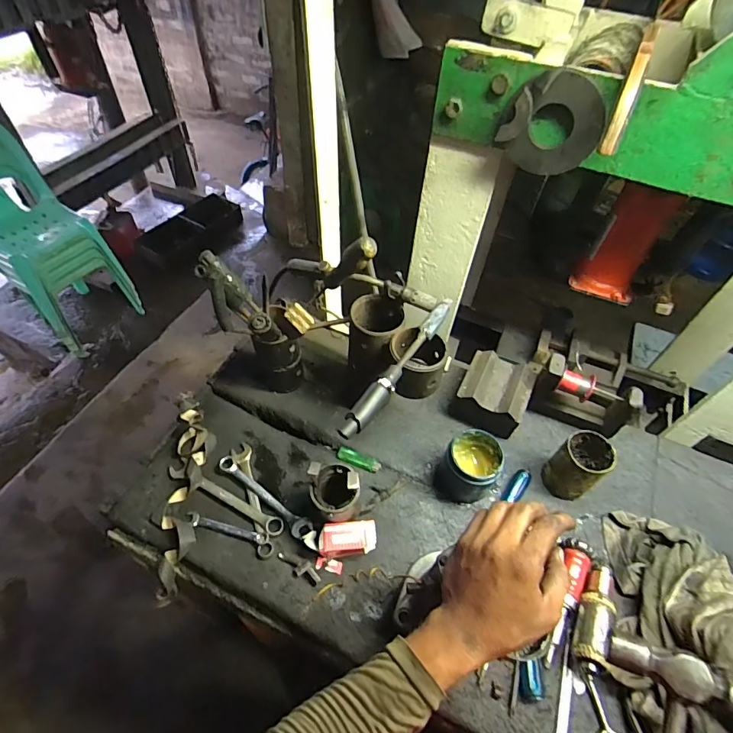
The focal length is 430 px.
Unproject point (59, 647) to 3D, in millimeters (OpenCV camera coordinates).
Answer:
(-919, 843, 1293)

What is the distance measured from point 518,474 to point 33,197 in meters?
2.625

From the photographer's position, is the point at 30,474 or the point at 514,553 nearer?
the point at 514,553

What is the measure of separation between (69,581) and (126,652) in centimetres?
32.0

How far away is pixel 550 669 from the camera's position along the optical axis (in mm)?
601

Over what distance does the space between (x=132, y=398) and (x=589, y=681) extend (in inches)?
73.80

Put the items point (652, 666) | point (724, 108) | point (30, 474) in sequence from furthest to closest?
point (30, 474)
point (724, 108)
point (652, 666)

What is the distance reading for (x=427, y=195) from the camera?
0.825m

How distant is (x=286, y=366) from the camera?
0.798m

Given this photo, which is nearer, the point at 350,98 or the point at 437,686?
the point at 437,686

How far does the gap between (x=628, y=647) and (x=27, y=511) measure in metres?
1.867

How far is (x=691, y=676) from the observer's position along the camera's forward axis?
1.242ft

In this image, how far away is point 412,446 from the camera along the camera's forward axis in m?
0.805

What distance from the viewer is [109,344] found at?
2430 mm

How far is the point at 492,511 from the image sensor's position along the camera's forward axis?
0.410m

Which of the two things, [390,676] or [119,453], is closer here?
[390,676]

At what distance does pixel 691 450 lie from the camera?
834 mm

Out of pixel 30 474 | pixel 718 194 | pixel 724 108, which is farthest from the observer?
pixel 30 474

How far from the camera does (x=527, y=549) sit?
0.359 meters

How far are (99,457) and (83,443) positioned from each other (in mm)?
108

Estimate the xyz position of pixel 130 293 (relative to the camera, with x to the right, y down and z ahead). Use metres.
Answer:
(-1.339, -0.415, 2.453)

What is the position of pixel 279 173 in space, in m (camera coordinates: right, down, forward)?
(-0.499, -1.109, 2.483)

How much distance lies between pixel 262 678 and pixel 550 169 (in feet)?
5.084
